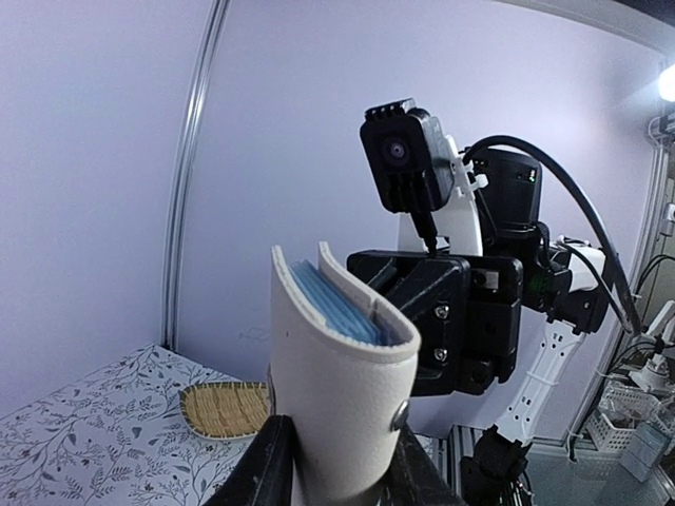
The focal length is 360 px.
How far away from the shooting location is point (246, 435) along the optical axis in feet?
1.882

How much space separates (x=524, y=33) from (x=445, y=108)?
24.9 centimetres

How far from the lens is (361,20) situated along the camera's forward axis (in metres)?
0.653

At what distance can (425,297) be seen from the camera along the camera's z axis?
14.5 cm

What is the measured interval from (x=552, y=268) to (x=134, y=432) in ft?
2.134

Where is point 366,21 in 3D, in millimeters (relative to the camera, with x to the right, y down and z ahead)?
(68, -476, 651)

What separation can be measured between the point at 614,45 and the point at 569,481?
35.75 inches

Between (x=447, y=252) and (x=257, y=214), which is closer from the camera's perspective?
(x=447, y=252)

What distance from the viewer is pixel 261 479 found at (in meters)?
0.062

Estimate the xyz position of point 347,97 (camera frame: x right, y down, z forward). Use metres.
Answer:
(0.027, -0.305, 0.684)

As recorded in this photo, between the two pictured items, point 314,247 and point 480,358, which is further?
point 314,247

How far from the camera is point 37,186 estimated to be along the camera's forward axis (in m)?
0.432

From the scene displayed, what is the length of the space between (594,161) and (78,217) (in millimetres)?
983

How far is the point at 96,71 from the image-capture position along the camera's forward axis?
48.0cm

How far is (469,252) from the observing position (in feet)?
0.600

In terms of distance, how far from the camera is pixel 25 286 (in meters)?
0.440

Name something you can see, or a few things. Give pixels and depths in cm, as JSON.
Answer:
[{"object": "card holder", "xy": [343, 380], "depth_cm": 6.9}, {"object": "straw basket", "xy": [228, 409], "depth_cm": 63.1}]
